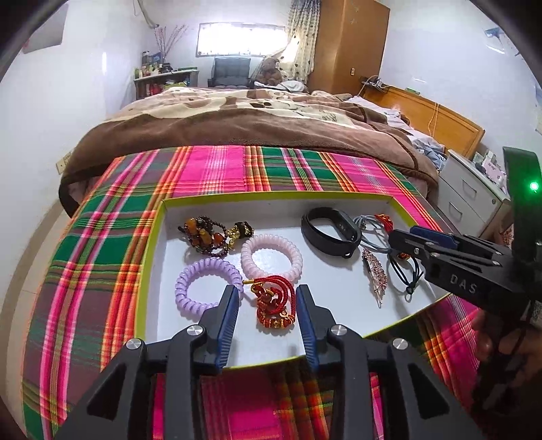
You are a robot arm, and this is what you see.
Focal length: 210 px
- Find out if the point at column 271, row 297 is farther than 6.9 cm from the camera
- Yes.
- Quick check: how far is the point at column 355, row 228 from the point at column 352, row 316 in centimeters?
- 9.1 cm.
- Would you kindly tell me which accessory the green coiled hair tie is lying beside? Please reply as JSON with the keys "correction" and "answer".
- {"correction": "The coiled hair tie is purple, not green.", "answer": "It is lying beside a pink one."}
- Please report the distance between the lens and the plaid cloth at column 217, row 169. Measure in centimeters.
- 29.8 cm.
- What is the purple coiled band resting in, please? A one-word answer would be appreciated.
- Tray
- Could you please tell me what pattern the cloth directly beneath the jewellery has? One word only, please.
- Plaid
- Estimate the distance between the camera and the white tray at column 163, row 257. Measure in centimeters.
- 17.0 cm.
